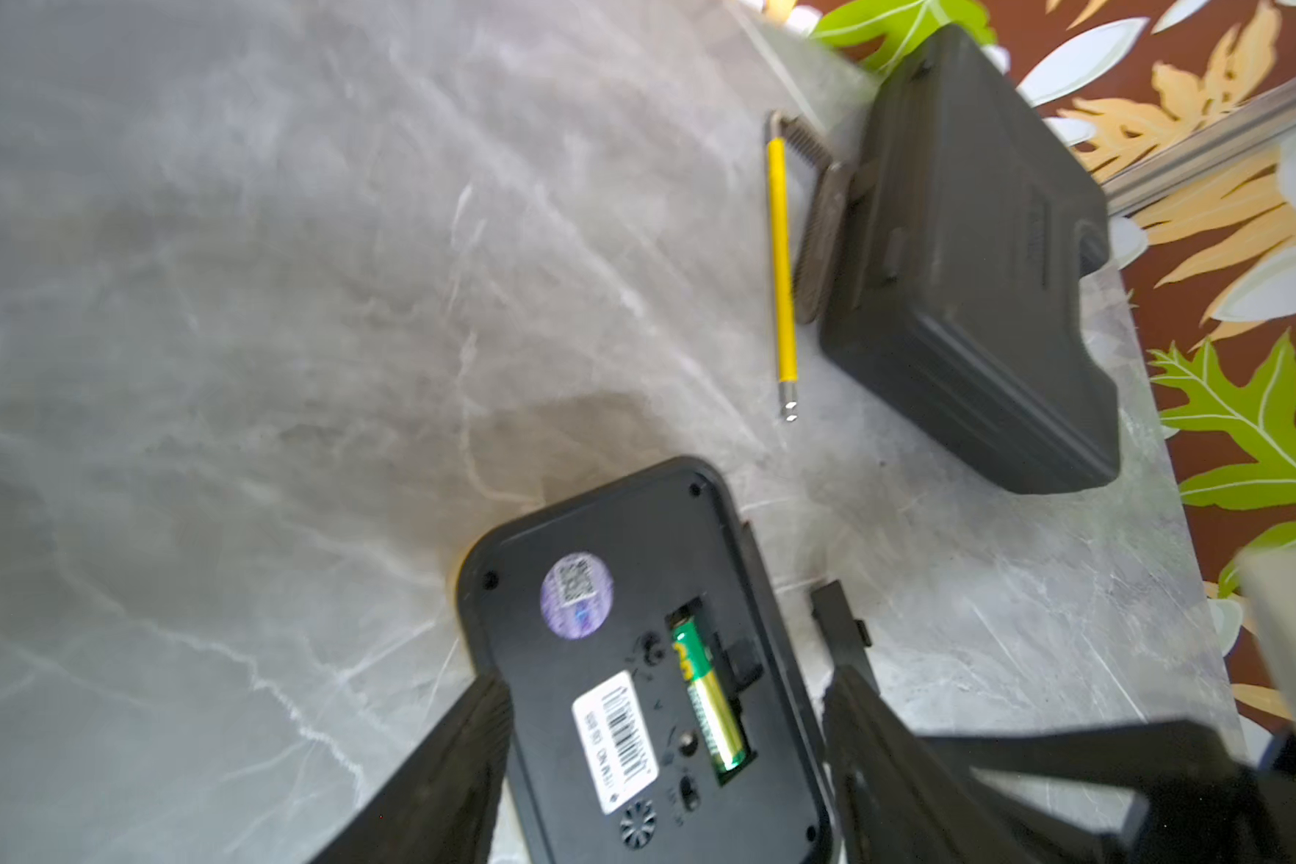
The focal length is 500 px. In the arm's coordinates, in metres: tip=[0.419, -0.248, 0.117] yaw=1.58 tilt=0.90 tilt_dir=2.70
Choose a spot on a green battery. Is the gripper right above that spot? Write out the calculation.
Green battery: pixel (715, 715)
Going straight down, the gripper lands at: (564, 659)
Error right in the image ~ 0.055 m
Error up in the image ~ -0.020 m
Image right, in the arm's axes = (cos(yaw), sin(yaw)) = (cos(1.58), sin(1.58)) = (-0.009, 1.000)
Image up, in the arm's axes = (-sin(yaw), cos(yaw)) = (-1.000, -0.009)
Move = error right * image right + error up * image up = 0.055 * (-0.009, 1.000) + (-0.020) * (-1.000, -0.009) = (0.020, 0.055) m
New position = tip + move = (0.419, -0.248) + (0.020, 0.055) = (0.439, -0.193) m
Distance to move = sqrt(0.020**2 + 0.055**2) = 0.059 m
Lined up (within 0.02 m)? 0.059 >= 0.02, so no
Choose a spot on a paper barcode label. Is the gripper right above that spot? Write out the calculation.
Paper barcode label: pixel (607, 715)
Going straight down, the gripper lands at: (564, 659)
Error right in the image ~ 0.015 m
Error up in the image ~ -0.015 m
Image right, in the arm's axes = (cos(yaw), sin(yaw)) = (cos(1.58), sin(1.58)) = (-0.009, 1.000)
Image up, in the arm's axes = (-sin(yaw), cos(yaw)) = (-1.000, -0.009)
Move = error right * image right + error up * image up = 0.015 * (-0.009, 1.000) + (-0.015) * (-1.000, -0.009) = (0.015, 0.015) m
New position = tip + move = (0.419, -0.248) + (0.015, 0.015) = (0.434, -0.233) m
Distance to move = sqrt(0.015**2 + 0.015**2) = 0.021 m
Lined up (within 0.02 m)? 0.021 >= 0.02, so no
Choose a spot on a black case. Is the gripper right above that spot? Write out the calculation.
Black case: pixel (975, 237)
Going straight down, the gripper lands at: (564, 659)
Error right in the image ~ 0.202 m
Error up in the image ~ 0.185 m
Image right, in the arm's axes = (cos(yaw), sin(yaw)) = (cos(1.58), sin(1.58)) = (-0.009, 1.000)
Image up, in the arm's axes = (-sin(yaw), cos(yaw)) = (-1.000, -0.009)
Move = error right * image right + error up * image up = 0.202 * (-0.009, 1.000) + 0.185 * (-1.000, -0.009) = (-0.187, 0.200) m
New position = tip + move = (0.419, -0.248) + (-0.187, 0.200) = (0.232, -0.048) m
Distance to move = sqrt((-0.187)**2 + 0.200**2) = 0.274 m
Lined up (within 0.02 m)? 0.274 >= 0.02, so no
